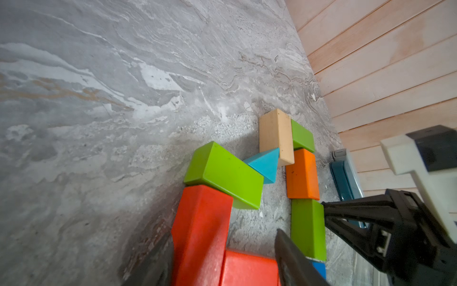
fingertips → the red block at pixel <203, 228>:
1.4 cm
